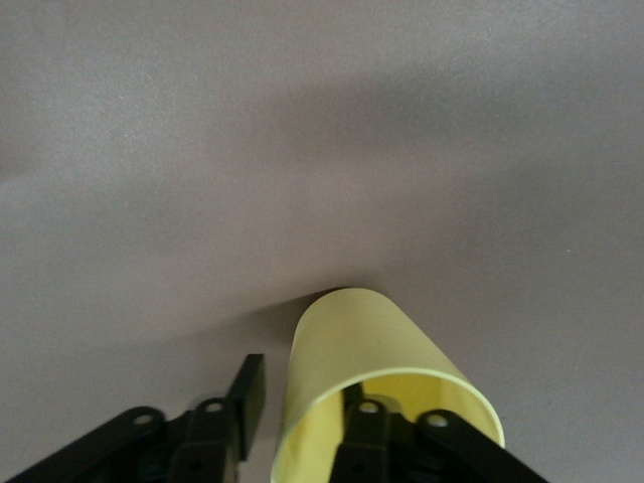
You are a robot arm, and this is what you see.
Give me the direct distance from the spot at (x=169, y=41) to the spot at (x=17, y=142).
[1] 0.120 m
[2] 0.076 m
[2]

Give me the direct distance from the spot at (x=355, y=69) to the spot at (x=448, y=31).
[1] 0.074 m
[2] 0.042 m
[3] 0.131 m
[2]

Give me the direct distance from the spot at (x=258, y=40) to the spot at (x=295, y=175).
[1] 0.094 m
[2] 0.056 m
[2]

From this vantage point, how far off is the spot at (x=295, y=175)?
[1] 0.095 m
[2] 0.175 m
[3] 0.051 m
[4] 0.028 m
[2]

